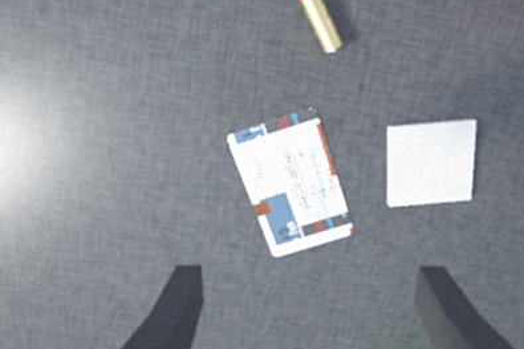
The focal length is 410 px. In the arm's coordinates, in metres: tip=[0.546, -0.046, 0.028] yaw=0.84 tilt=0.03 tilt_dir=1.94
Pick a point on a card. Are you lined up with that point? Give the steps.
Card: at (292, 182)
Where the gripper would land: (297, 180)
Error right in the picture ≈ -0.004 m
Error up in the picture ≈ -0.002 m
Picture right, in the arm's axes = (cos(yaw), sin(yaw)) = (cos(0.84), sin(0.84)) = (0.667, 0.745)
Picture up, in the arm's axes = (-sin(yaw), cos(yaw)) = (-0.745, 0.667)
Move = error right × picture right + error up × picture up = -0.004 × (0.667, 0.745) + (-0.002) × (-0.745, 0.667) = (-0.001, -0.004) m
Goal = tip + move = (0.546, -0.046) + (-0.001, -0.004) = (0.545, -0.050) m
Distance to move = √((-0.001)² + (-0.004)²) = 0.004 m
Lined up (within 0.02 m)? 0.004 < 0.02, so yes
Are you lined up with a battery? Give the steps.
Battery: at (315, 8)
Where the gripper would land: (297, 180)
Error right in the picture ≈ 0.007 m
Error up in the picture ≈ 0.097 m
Picture right, in the arm's axes = (cos(yaw), sin(yaw)) = (cos(0.84), sin(0.84)) = (0.667, 0.745)
Picture up, in the arm's axes = (-sin(yaw), cos(yaw)) = (-0.745, 0.667)
Move = error right × picture right + error up × picture up = 0.007 × (0.667, 0.745) + 0.097 × (-0.745, 0.667) = (-0.068, 0.070) m
Goal = tip + move = (0.546, -0.046) + (-0.068, 0.070) = (0.478, 0.024) m
Distance to move = √((-0.068)² + 0.070²) = 0.098 m
Lined up (within 0.02 m)? 0.098 ≥ 0.02, so no
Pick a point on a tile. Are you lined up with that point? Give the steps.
Tile: at (430, 162)
Where the gripper would land: (297, 180)
Error right in the picture ≈ 0.079 m
Error up in the picture ≈ 0.013 m
Picture right, in the arm's axes = (cos(yaw), sin(yaw)) = (cos(0.84), sin(0.84)) = (0.667, 0.745)
Picture up, in the arm's axes = (-sin(yaw), cos(yaw)) = (-0.745, 0.667)
Move = error right × picture right + error up × picture up = 0.079 × (0.667, 0.745) + 0.013 × (-0.745, 0.667) = (0.043, 0.068) m
Goal = tip + move = (0.546, -0.046) + (0.043, 0.068) = (0.589, 0.022) m
Distance to move = √(0.043² + 0.068²) = 0.080 m
Lined up (within 0.02 m)? 0.080 ≥ 0.02, so no
